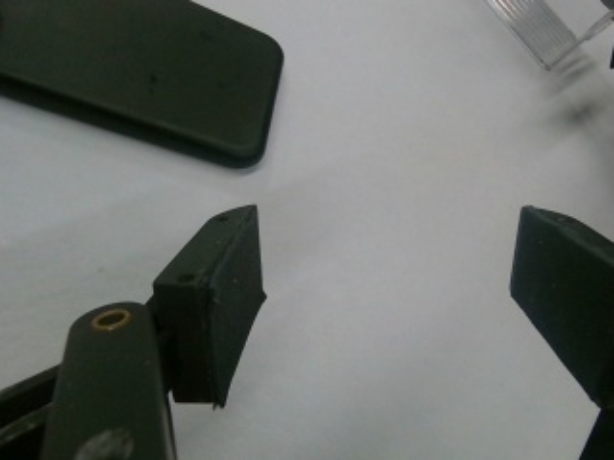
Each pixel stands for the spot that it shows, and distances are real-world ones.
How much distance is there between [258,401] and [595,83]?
1.306 ft

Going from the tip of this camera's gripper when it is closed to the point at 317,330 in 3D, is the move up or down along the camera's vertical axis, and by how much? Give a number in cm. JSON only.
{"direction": "down", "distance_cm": 3.8}

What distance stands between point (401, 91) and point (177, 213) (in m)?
0.153

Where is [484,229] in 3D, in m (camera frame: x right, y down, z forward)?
(0.099, -0.001, 0.224)

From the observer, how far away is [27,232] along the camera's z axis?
0.143 meters

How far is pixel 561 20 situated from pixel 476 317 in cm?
34.0

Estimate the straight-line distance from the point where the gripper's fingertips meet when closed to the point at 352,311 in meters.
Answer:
0.071

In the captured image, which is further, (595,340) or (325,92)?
(325,92)

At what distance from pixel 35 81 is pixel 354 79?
0.484ft

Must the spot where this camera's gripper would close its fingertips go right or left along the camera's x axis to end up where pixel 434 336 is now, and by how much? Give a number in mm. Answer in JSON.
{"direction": "right", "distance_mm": 37}

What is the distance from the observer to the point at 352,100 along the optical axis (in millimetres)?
225

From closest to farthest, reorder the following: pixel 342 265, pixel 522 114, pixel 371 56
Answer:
pixel 342 265 → pixel 371 56 → pixel 522 114

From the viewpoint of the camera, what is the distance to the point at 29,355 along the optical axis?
13.0 cm

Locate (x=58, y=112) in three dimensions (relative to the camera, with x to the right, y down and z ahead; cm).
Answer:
(-9.0, -4.3, 16.1)

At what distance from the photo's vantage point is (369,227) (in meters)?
0.195

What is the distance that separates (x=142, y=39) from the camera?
0.582 feet

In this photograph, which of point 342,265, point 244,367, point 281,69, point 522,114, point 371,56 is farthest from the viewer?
point 522,114

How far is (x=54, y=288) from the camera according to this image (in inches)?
5.47

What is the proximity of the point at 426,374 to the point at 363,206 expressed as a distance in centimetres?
8.1

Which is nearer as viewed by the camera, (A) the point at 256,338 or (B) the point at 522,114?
(A) the point at 256,338

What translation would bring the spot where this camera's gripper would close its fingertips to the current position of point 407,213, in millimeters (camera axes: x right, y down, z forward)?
(31, -10, 97)

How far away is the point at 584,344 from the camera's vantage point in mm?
75

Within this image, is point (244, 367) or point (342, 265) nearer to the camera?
point (244, 367)

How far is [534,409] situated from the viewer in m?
0.188

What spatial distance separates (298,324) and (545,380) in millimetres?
133

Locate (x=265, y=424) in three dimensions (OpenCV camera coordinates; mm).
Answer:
(-14, 67, 144)

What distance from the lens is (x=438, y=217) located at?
21.4cm
